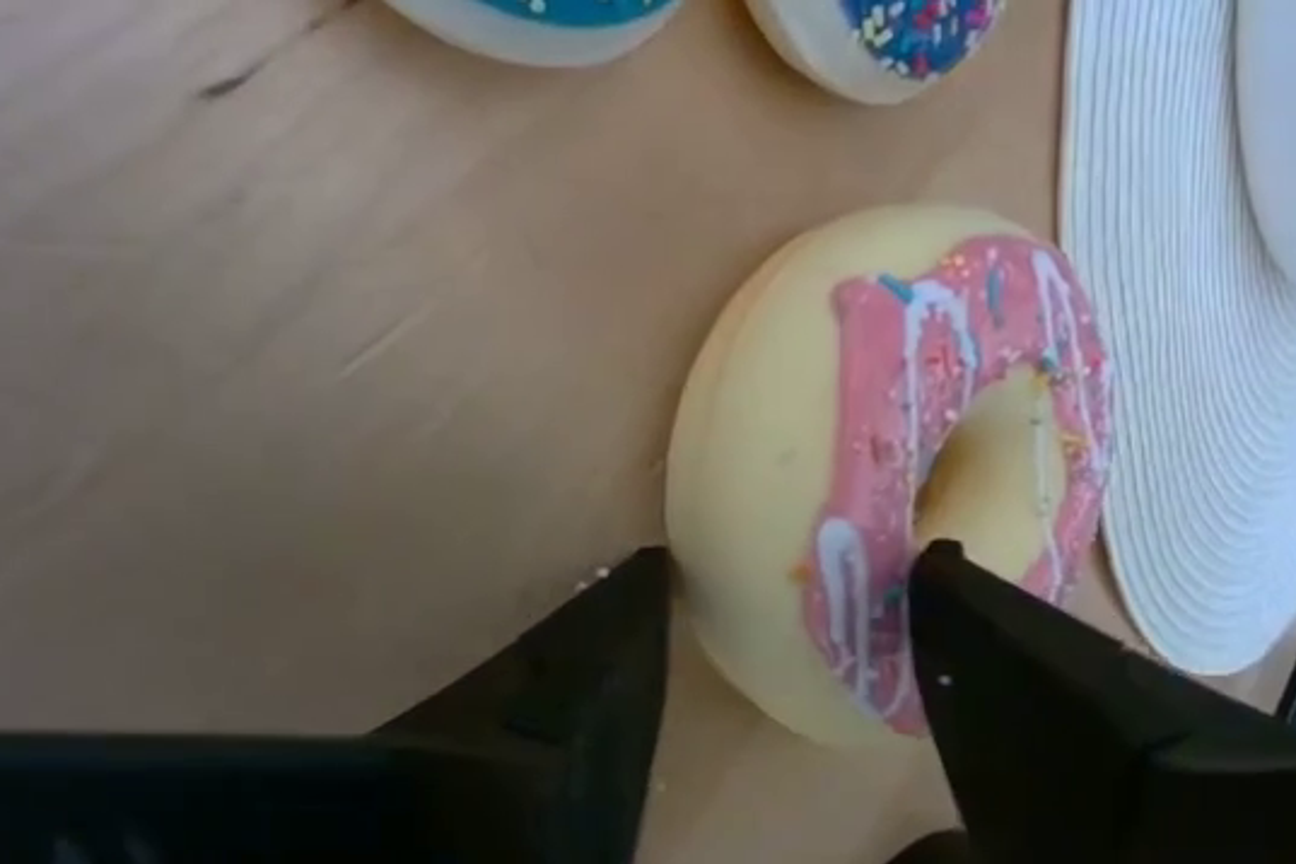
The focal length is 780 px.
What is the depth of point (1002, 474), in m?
0.120
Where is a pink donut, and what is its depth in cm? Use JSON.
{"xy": [903, 457], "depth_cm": 9.5}
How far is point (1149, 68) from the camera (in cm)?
17.7
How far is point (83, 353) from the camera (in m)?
0.067
